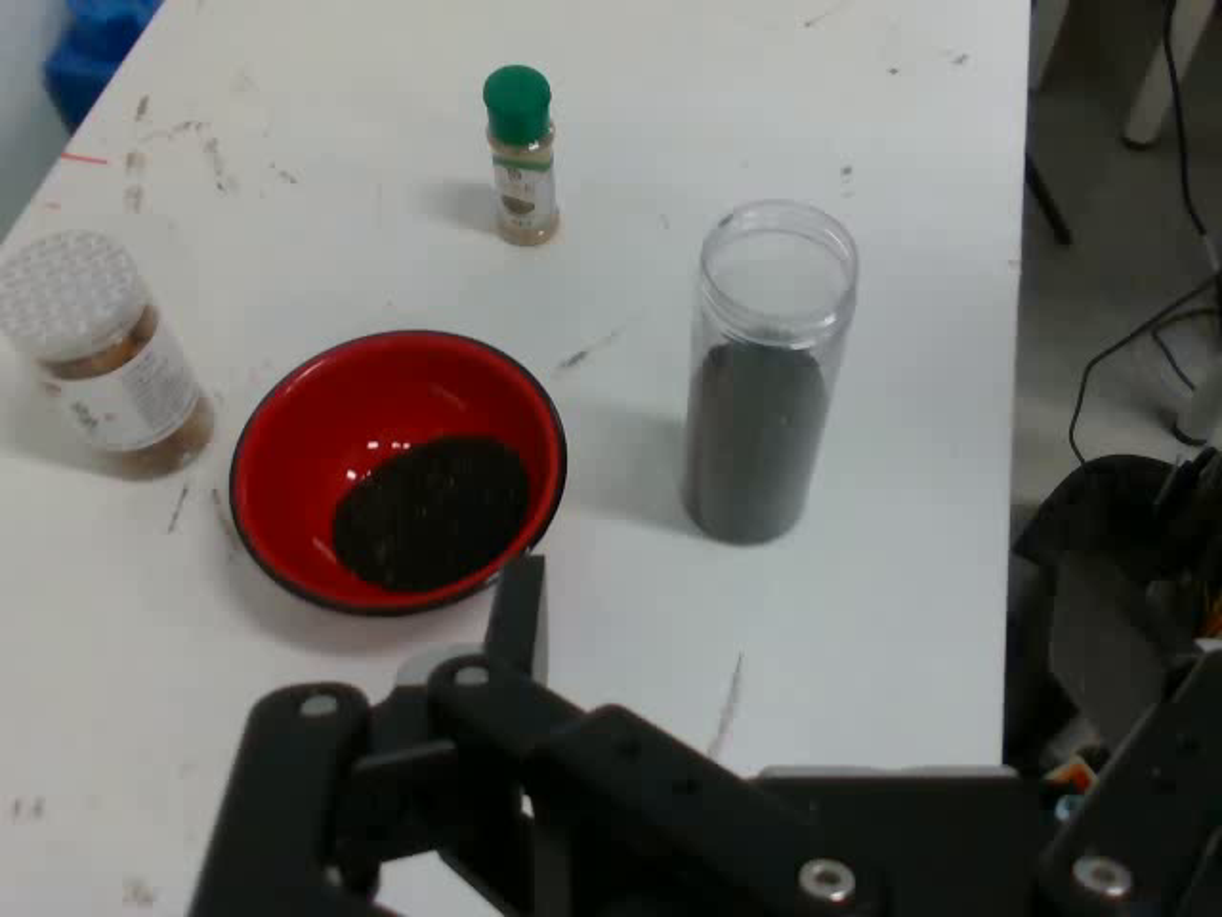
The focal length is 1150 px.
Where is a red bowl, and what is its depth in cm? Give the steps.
Pixel: (398, 467)
Opposite edges: (231, 472), (566, 472)
Size in the image = 566 - 231 = 335 px
Actual size ≈ 15.6 cm
Depth = focal length × actual size / size in the image = 1150 × 15.6 / 335 = 53.6 cm
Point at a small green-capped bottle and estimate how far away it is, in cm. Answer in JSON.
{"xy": [522, 157], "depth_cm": 63.3}
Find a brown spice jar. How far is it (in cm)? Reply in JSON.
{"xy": [107, 365], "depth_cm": 53.0}
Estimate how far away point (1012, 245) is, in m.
0.669
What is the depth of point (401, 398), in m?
0.596
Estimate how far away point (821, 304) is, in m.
0.451
